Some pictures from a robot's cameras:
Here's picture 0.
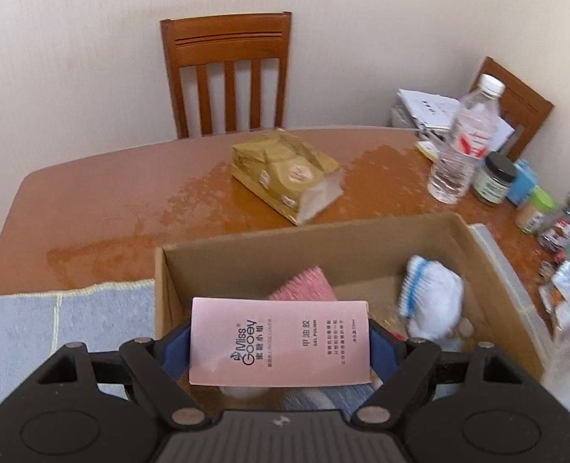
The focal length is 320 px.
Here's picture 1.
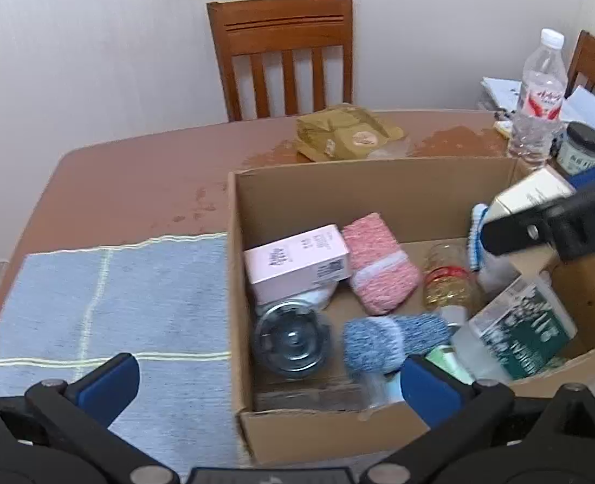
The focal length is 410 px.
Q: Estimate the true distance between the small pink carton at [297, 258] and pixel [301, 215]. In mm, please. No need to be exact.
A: ~74 millimeters
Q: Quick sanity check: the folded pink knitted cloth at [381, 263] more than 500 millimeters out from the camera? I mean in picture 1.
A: No
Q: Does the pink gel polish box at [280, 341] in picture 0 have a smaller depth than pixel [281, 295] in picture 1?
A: Yes
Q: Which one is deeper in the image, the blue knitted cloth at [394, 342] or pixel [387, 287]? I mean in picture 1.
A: Pixel [387, 287]
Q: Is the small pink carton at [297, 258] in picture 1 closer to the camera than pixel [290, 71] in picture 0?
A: Yes
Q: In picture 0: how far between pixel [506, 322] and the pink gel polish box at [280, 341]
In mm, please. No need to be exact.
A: ~241 millimeters
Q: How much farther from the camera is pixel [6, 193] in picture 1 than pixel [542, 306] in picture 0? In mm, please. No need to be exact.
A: 798 millimeters
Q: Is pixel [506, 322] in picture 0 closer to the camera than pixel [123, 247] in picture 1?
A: Yes
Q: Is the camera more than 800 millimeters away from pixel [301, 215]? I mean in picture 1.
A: No
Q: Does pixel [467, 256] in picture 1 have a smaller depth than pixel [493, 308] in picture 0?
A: No
